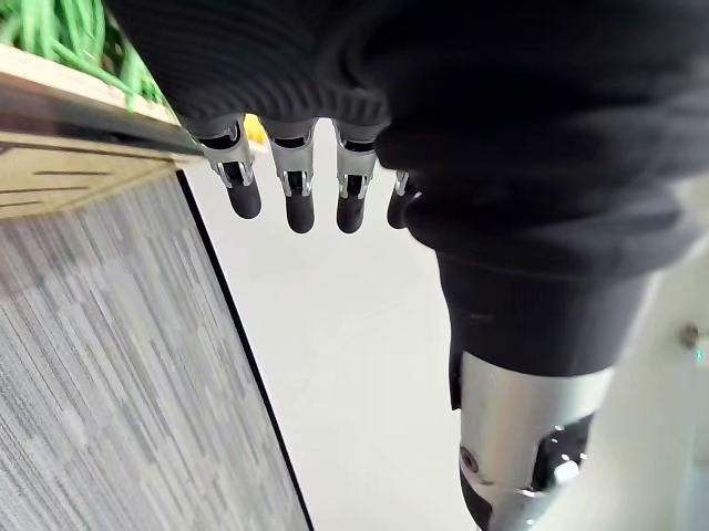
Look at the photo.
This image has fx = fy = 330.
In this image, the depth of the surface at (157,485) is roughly 936 millimetres.
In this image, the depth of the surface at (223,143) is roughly 135 millimetres.
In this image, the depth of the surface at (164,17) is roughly 69 millimetres.
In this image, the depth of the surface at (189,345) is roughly 1171 millimetres.
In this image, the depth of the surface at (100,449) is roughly 785 millimetres.
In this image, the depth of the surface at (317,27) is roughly 69 millimetres.
